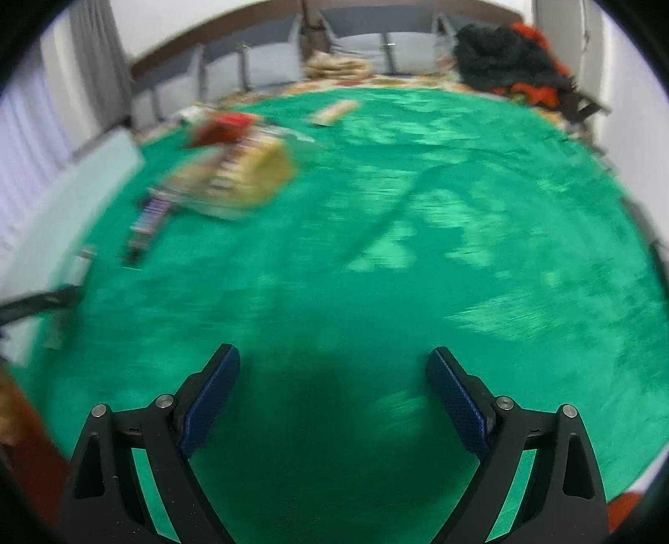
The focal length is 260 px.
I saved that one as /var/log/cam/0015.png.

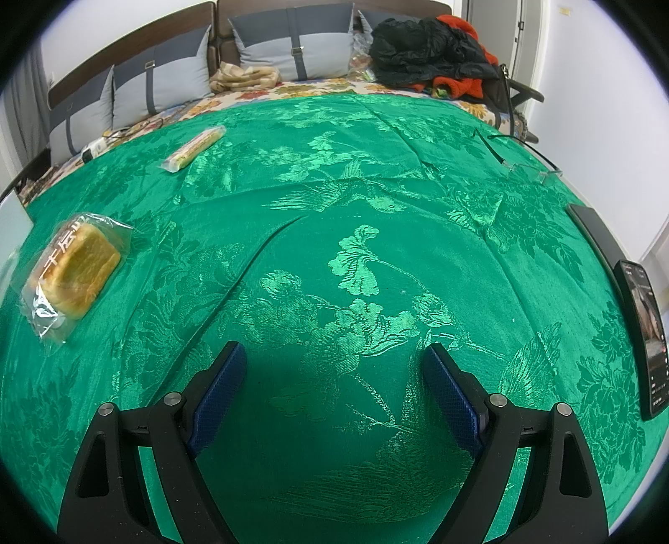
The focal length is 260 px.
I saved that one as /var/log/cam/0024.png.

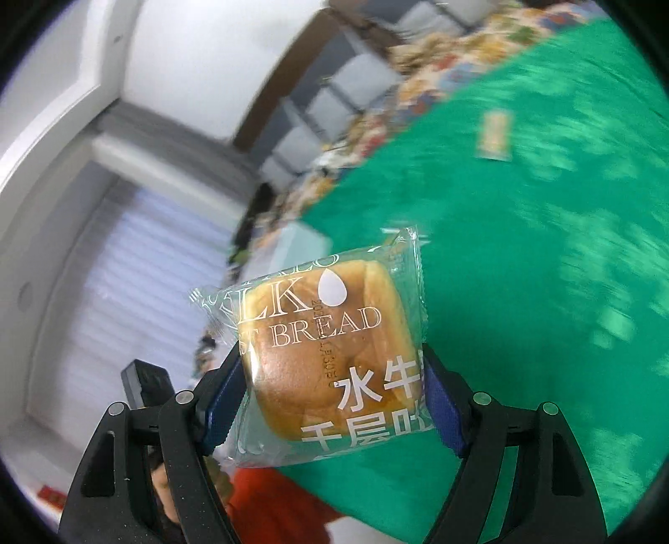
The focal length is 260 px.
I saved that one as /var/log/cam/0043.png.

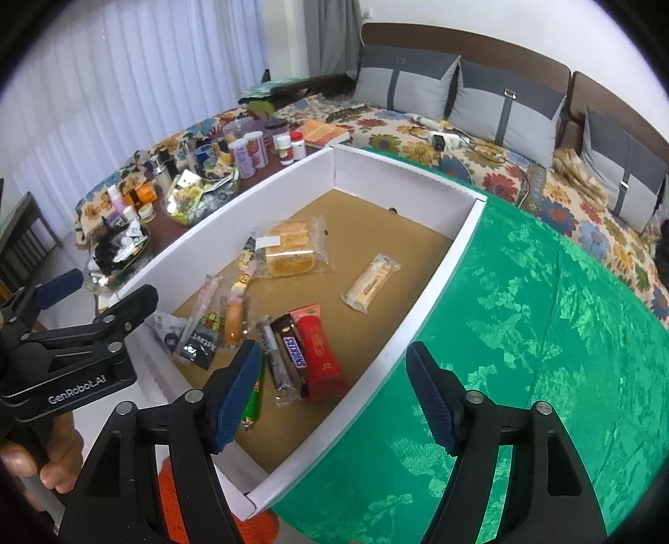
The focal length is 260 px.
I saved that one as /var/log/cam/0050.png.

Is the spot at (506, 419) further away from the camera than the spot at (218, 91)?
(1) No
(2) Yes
(1)
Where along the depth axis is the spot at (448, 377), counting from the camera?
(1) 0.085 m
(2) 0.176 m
(1)
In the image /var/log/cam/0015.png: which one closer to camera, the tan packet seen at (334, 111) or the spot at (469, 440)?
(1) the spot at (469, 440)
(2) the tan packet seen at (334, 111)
(1)
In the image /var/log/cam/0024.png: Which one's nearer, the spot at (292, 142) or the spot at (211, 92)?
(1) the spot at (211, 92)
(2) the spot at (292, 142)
(2)
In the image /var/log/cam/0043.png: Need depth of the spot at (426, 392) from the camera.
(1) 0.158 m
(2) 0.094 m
(2)
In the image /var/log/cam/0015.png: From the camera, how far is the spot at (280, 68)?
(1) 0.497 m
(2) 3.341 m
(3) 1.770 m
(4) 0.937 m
(4)
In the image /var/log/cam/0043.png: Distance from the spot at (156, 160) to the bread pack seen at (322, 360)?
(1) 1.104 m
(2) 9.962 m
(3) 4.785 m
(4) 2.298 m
(4)
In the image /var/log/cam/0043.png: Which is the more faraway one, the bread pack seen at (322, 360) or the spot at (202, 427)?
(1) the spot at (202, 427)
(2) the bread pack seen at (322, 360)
(2)
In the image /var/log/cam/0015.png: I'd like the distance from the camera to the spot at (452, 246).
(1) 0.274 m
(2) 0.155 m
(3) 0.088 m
(2)
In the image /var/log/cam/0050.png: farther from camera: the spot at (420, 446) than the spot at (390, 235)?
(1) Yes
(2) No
(2)
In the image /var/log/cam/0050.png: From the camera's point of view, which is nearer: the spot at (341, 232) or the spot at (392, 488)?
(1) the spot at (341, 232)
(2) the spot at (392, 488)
(2)
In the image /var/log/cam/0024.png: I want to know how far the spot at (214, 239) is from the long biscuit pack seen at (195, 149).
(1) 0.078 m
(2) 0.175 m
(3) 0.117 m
(2)
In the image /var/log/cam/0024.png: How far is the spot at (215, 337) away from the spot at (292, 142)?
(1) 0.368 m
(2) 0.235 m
(2)
